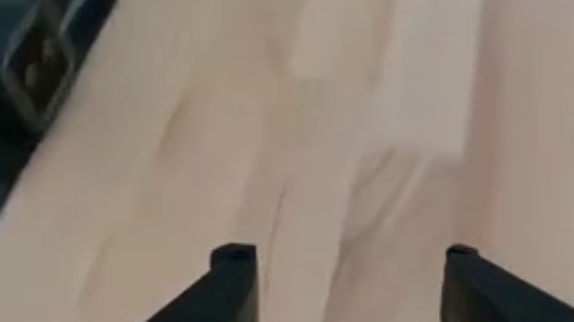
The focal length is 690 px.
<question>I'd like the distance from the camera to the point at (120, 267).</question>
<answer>0.285 metres</answer>
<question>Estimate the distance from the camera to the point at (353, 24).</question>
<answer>0.363 metres</answer>
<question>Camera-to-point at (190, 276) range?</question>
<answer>0.282 metres</answer>
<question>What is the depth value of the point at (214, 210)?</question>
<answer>0.300 metres</answer>
